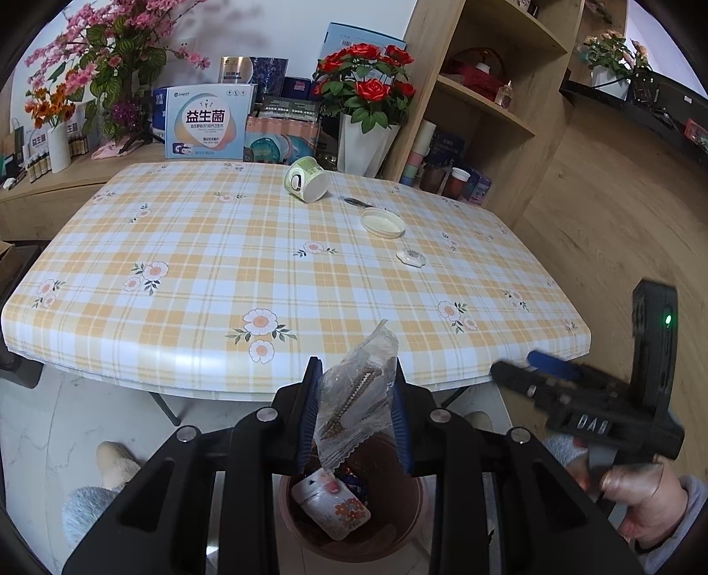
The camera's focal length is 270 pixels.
<question>Depth of pixel 369,381 from the viewer? (in cm) Round it.</question>
<answer>The camera is 11 cm from pixel 369,381.</answer>
<question>I want to know how far pixel 448,253 is from the camera. (in cm) Round it.</question>
<answer>52 cm, roughly.</answer>
<question>I want to know how far pixel 319,190 is from pixel 349,84. (in cm) Round it.</question>
<answer>approx 31 cm</answer>
